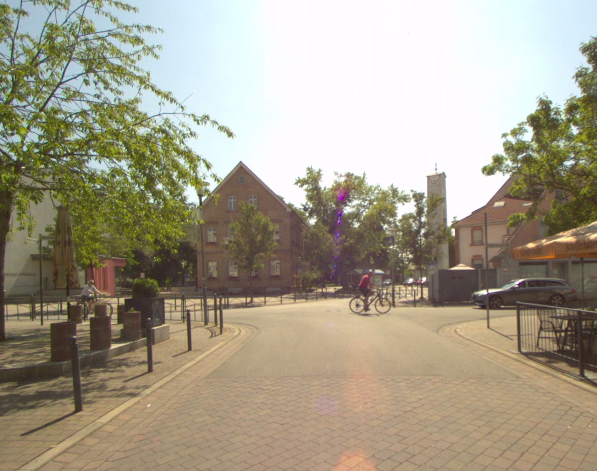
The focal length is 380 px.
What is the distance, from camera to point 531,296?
55.3 feet

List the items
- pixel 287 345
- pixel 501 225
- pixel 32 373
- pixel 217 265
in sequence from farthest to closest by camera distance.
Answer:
1. pixel 217 265
2. pixel 501 225
3. pixel 287 345
4. pixel 32 373

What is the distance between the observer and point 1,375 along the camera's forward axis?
608 centimetres

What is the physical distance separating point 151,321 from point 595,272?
78.3 ft

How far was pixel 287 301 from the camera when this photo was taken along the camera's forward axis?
100.0ft

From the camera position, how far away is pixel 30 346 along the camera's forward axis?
362 inches

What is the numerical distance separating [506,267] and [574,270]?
423cm

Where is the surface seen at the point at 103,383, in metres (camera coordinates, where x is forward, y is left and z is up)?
(6.15, 3.11, -2.40)

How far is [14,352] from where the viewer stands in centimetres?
836

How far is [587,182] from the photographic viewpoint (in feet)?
27.9

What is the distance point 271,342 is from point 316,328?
262 centimetres

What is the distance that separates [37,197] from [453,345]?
30.7 feet

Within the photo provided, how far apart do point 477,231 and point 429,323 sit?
2940 centimetres

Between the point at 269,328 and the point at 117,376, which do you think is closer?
the point at 117,376

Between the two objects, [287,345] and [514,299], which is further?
[514,299]

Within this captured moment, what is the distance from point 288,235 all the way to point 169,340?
34.9 meters

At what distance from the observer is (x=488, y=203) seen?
4495cm

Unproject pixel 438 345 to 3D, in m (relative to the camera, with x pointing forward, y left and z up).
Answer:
(8.89, -3.56, -2.74)

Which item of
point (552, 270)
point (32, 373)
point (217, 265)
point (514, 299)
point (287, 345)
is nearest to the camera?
point (32, 373)

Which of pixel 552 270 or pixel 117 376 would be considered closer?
pixel 117 376

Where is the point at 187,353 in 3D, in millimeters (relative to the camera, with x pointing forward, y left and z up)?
(8451, 2445, -2656)

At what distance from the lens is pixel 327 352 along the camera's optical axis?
816cm

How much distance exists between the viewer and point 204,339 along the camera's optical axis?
10331 millimetres
